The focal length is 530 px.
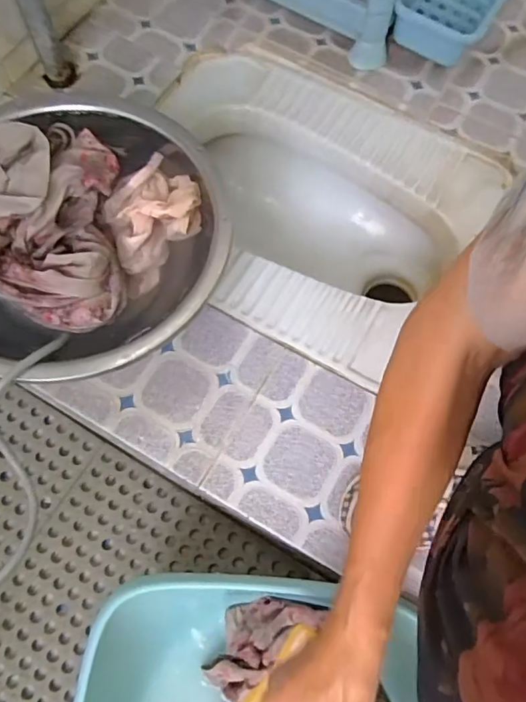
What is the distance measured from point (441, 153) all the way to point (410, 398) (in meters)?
0.48

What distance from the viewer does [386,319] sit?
0.62 meters

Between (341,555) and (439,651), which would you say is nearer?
(439,651)

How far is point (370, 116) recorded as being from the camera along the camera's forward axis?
72.4 centimetres

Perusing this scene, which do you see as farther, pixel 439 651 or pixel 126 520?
pixel 126 520

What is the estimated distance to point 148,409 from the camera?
0.56 m

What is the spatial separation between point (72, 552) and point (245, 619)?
0.710 ft

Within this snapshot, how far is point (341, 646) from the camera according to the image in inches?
13.11

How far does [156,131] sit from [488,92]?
0.46m

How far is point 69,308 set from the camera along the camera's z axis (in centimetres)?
49.5

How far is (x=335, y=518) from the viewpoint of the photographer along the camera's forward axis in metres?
0.51

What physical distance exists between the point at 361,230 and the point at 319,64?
0.766ft

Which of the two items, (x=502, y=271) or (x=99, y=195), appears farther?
(x=99, y=195)

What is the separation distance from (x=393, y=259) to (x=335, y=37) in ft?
1.05

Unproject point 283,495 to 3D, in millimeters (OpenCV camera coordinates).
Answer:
(22, 147, 522)

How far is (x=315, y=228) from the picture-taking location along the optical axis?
0.78m

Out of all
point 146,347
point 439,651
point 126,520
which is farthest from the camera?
point 126,520

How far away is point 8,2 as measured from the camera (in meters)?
0.68

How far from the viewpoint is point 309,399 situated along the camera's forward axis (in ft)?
1.85

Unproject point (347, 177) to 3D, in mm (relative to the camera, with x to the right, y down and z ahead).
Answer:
(119, -242, 753)

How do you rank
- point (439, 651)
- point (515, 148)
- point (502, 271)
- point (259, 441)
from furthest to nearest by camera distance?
point (515, 148) → point (259, 441) → point (502, 271) → point (439, 651)

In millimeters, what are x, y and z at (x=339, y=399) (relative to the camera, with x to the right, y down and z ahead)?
(83, 54, 563)

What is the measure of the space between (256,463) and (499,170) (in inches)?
19.76
